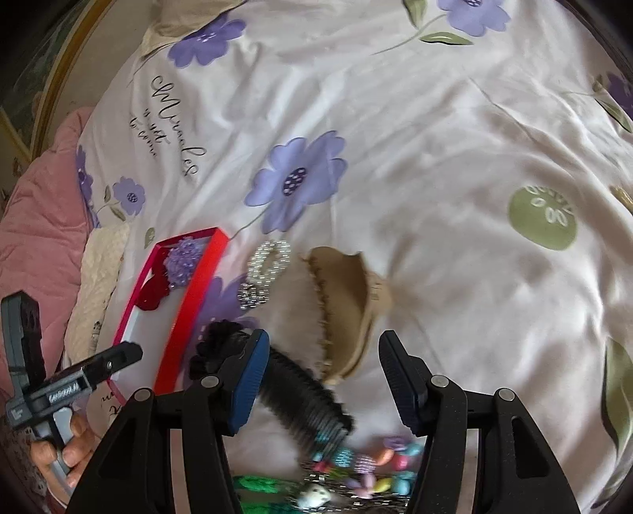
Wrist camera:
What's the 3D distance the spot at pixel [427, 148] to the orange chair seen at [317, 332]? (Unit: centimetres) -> not in view
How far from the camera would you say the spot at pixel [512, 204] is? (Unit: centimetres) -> ~14.9 cm
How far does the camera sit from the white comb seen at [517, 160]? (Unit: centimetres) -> not found
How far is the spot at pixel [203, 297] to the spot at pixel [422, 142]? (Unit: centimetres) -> ~32.4 cm
